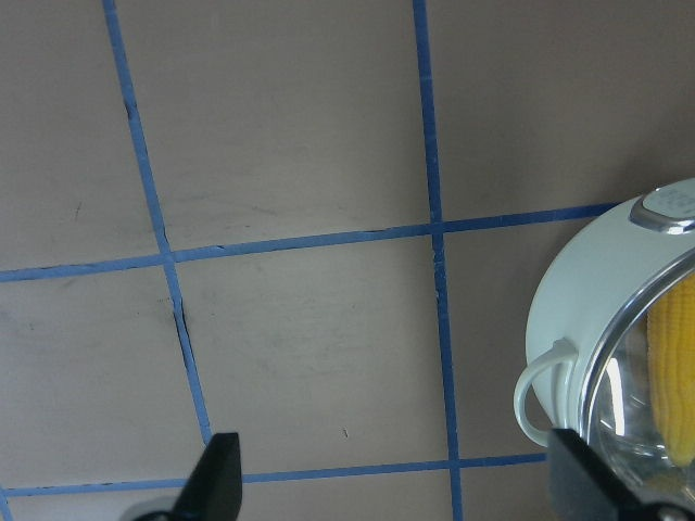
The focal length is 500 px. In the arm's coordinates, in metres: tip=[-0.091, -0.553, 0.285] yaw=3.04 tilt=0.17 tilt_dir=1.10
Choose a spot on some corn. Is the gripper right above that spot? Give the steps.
Corn: at (671, 315)
Where the gripper would land: (385, 242)
Error right in the picture: about 0.199 m
Error up in the picture: about -0.032 m
Picture right, in the arm's axes = (cos(yaw), sin(yaw)) = (cos(3.04), sin(3.04)) = (-0.995, 0.101)
Picture up, in the arm's axes = (-sin(yaw), cos(yaw)) = (-0.101, -0.995)
Move = error right * picture right + error up * picture up = 0.199 * (-0.995, 0.101) + (-0.032) * (-0.101, -0.995) = (-0.195, 0.052) m
Target = tip + move = (-0.091, -0.553) + (-0.195, 0.052) = (-0.286, -0.501) m
Length of the move = sqrt((-0.195)^2 + 0.052^2) = 0.202 m
Lined up (within 0.02 m)? 0.202 >= 0.02, so no
